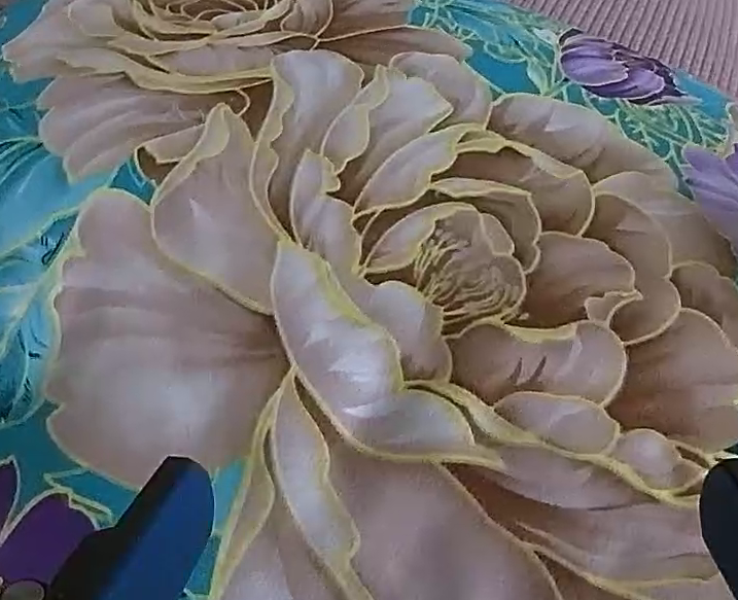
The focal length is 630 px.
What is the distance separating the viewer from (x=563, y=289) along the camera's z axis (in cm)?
21.7

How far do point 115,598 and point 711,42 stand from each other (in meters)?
0.440

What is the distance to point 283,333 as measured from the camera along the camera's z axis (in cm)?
20.0

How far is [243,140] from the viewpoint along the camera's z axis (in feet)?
0.817

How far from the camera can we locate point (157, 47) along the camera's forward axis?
28.7 cm

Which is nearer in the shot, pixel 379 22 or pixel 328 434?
pixel 328 434

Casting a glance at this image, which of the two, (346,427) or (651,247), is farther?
(651,247)

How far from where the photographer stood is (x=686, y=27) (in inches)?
14.22

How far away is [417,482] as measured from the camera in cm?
17.9

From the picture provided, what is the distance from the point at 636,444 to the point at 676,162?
15.1 cm

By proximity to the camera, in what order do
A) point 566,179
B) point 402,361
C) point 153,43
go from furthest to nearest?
point 153,43 > point 566,179 > point 402,361

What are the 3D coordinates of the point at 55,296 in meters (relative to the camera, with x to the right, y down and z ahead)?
(-0.112, -0.001, 0.205)

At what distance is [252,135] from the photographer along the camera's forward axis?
0.825ft

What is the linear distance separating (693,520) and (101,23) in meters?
0.357

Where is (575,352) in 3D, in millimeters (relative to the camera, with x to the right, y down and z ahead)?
(68, 17, 200)

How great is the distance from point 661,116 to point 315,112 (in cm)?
17.2

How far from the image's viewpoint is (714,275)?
228 mm

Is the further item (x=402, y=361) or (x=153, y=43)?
(x=153, y=43)

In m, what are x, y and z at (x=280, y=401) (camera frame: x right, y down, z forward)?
(-0.027, 0.031, 0.189)

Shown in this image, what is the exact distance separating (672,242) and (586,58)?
5.31 inches

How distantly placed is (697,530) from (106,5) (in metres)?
0.379

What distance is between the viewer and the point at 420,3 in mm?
333

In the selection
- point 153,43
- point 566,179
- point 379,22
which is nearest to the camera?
point 566,179
